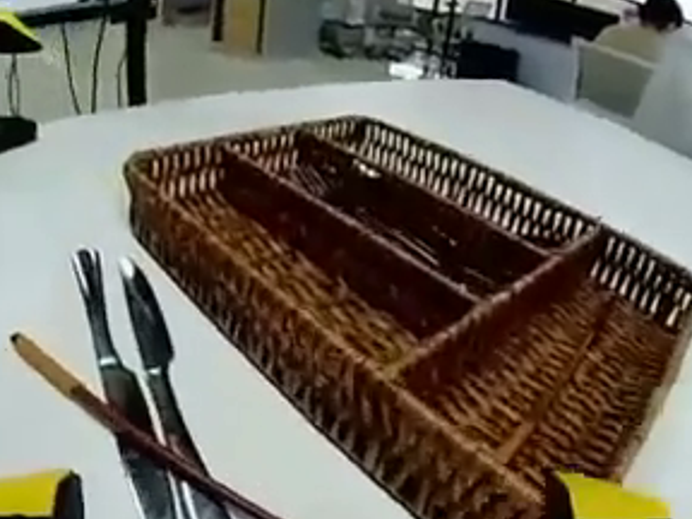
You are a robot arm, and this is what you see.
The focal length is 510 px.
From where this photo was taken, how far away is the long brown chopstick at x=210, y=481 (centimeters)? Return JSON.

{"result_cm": 18}

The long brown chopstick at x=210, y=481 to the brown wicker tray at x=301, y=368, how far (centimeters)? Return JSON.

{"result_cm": 6}

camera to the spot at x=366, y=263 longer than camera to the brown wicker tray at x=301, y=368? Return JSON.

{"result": true}

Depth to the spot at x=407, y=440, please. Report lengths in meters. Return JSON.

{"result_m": 0.18}

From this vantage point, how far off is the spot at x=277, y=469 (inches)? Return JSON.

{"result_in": 8}

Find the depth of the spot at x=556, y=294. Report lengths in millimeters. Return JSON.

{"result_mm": 313}

